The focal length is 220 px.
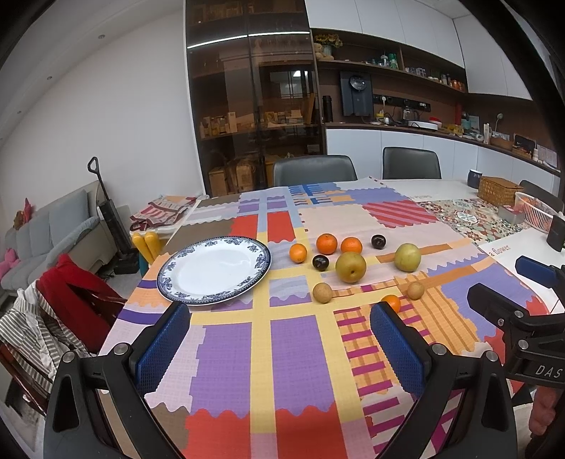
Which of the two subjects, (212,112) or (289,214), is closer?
(289,214)

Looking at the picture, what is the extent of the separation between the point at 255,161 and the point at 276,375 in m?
1.452

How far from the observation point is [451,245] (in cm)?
38.0

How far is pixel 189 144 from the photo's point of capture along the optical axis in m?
1.560

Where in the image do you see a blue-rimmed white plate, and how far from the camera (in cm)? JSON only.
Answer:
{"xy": [214, 265], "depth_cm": 40.1}

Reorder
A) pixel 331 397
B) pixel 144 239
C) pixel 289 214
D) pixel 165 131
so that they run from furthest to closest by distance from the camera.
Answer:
1. pixel 165 131
2. pixel 144 239
3. pixel 289 214
4. pixel 331 397

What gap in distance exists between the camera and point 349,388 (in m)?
0.174

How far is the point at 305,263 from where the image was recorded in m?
0.385

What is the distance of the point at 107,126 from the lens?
1.340m

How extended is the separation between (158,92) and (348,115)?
1.554 metres

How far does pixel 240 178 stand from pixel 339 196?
3.277ft

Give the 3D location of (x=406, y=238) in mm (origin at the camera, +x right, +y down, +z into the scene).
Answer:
(272, 17, 428)

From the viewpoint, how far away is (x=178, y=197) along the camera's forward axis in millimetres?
1615

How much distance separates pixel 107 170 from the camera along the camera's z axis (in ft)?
4.957

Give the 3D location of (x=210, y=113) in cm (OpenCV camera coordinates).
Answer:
(-49.5, -82.0, 132.1)

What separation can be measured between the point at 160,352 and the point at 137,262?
2.041 meters

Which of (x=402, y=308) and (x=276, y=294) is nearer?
(x=402, y=308)

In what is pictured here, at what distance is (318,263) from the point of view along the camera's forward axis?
0.355 metres
